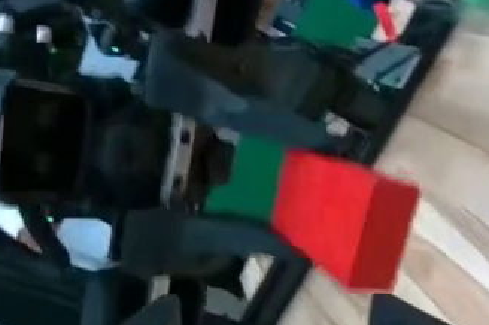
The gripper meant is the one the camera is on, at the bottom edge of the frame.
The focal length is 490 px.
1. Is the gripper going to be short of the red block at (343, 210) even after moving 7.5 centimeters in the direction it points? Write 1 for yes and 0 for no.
0
